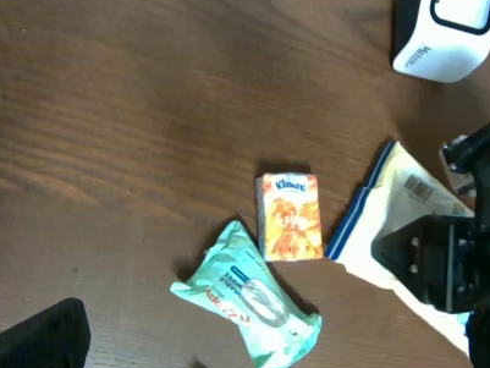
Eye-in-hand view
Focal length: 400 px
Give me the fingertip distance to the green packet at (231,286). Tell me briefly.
It measures 8.6 inches.
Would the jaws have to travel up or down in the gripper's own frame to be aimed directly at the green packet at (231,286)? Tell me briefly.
The gripper should go down.
